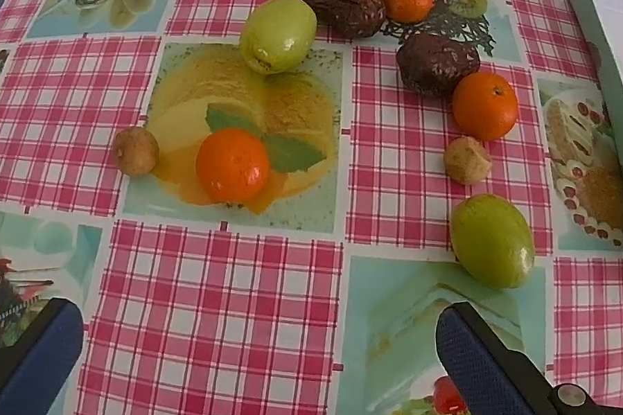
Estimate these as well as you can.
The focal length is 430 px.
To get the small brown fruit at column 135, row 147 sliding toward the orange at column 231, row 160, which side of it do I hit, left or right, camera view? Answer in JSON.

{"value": "left"}

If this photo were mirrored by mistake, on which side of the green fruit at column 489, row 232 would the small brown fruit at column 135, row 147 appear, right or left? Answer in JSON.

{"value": "right"}

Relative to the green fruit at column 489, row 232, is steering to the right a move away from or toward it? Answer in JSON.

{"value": "toward"}

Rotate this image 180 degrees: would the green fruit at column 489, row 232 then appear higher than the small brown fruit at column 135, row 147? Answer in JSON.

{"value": "yes"}

